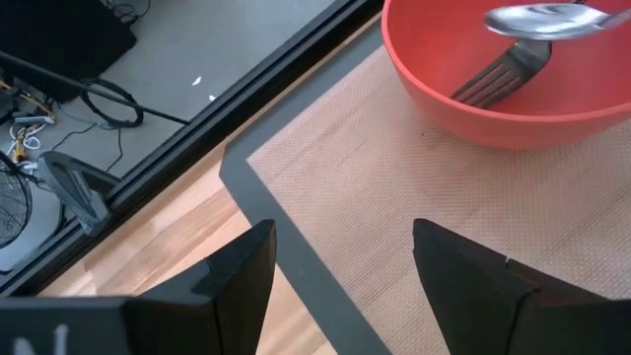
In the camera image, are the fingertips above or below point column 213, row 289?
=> Above.
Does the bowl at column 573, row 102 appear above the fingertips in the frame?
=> Yes.
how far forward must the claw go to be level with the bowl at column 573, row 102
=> 104 mm.
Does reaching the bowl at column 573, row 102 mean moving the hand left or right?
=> Right.
